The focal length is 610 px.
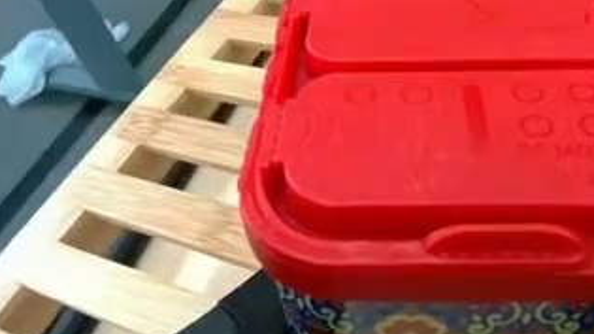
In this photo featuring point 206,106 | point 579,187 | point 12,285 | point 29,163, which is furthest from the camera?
point 29,163

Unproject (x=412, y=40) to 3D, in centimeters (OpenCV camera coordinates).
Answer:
(1.3, -1.5, 7.0)

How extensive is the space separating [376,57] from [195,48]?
0.592 feet

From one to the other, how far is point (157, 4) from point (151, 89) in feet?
6.41

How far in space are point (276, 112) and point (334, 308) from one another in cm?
2.2

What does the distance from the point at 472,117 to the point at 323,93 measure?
1.6cm

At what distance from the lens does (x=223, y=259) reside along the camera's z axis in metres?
0.17

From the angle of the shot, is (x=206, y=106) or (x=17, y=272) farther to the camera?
(x=206, y=106)

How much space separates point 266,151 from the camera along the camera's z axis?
0.209ft

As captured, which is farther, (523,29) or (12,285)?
(12,285)

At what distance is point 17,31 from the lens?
2239 mm

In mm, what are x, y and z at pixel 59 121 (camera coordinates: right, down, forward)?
(-673, -131, 1858)

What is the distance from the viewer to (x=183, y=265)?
0.579 feet

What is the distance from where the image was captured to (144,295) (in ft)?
0.54

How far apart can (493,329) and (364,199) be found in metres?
0.02

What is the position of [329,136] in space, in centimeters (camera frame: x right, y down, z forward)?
(0.3, -0.3, 6.2)

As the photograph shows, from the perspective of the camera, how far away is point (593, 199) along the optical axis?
0.05 meters

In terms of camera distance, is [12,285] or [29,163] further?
[29,163]

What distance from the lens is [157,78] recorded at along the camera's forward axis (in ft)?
0.76

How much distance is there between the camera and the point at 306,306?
0.203ft

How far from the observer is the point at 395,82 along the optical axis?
6.6 centimetres

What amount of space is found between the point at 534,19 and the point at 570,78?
0.01m

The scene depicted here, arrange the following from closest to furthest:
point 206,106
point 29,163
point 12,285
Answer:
point 12,285
point 206,106
point 29,163
